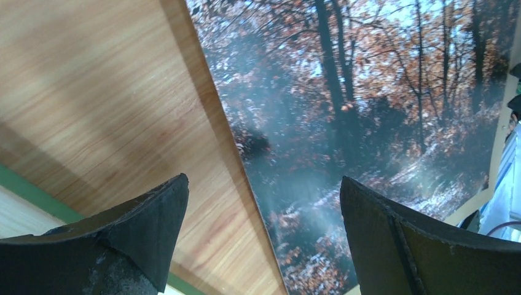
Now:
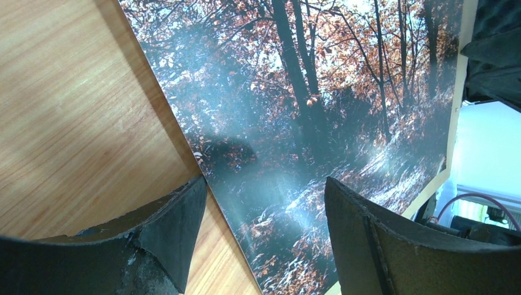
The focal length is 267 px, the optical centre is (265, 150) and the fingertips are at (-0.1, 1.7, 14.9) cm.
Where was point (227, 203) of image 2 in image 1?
[260, 192]
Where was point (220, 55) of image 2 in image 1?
[267, 61]
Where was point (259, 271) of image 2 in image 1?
[282, 259]
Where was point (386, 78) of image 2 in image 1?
[425, 90]
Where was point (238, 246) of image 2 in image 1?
[265, 232]
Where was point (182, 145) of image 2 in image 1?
[221, 135]
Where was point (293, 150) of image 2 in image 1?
[325, 151]
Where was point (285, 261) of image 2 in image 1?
[308, 254]
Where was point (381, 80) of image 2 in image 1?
[419, 92]
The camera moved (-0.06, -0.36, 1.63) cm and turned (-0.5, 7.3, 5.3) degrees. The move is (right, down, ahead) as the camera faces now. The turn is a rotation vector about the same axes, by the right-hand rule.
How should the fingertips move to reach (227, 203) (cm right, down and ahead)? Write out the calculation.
Match in image 1: (260, 192)
Lens distortion: small
With the camera's turn undone = (260, 192) rotated by (0.5, -7.3, -5.3) degrees = (230, 192)
Shift in y = 192 - 203 = -11 px
Pixels from centre = 192 - 150 = 42 px
Depth = (focal length · move down - pixels from centre · move ahead) / shift = (267 · (-0.36) - 42 · 1.63) / (-11) = (-96.12 - 68.46) / (-11) = -164.58 / (-11) = 15.0 cm
Right of the camera = (x - centre x) · depth / focal length = (227 - 265) · 15.0 / 267 = -2.1 cm
Down from the camera = (y - centre y) · depth / focal length = (203 - 150) · 15.0 / 267 = 3.0 cm
From the fingertips = (right, down, depth) - fingertips = (-2.1, 3.0, 15.0) - (-0.1, 1.7, 14.9) = (-2.0, 1.3, 0.1) cm
Between the fingers? yes
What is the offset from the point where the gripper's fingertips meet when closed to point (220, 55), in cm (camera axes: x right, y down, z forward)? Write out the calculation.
Match in image 1: (267, 61)
Lens distortion: small
With the camera's turn undone = (267, 61) rotated by (0.5, -7.3, -5.3) degrees = (224, 59)
Shift in x = 224 - 220 = 4 px, too small to triangulate
Estimated depth ≈ 13.1 cm
Right of the camera = (x - centre x) · depth / focal length = (220 - 265) · 13.1 / 267 = -2.2 cm
Down from the camera = (y - centre y) · depth / focal length = (55 - 150) · 13.1 / 267 = -4.7 cm
From the fingertips = (right, down, depth) - fingertips = (-2.2, -4.7, 13.1) - (-0.1, 1.7, 14.9) = (-2.1, -6.4, -1.8) cm
Between the fingers? no
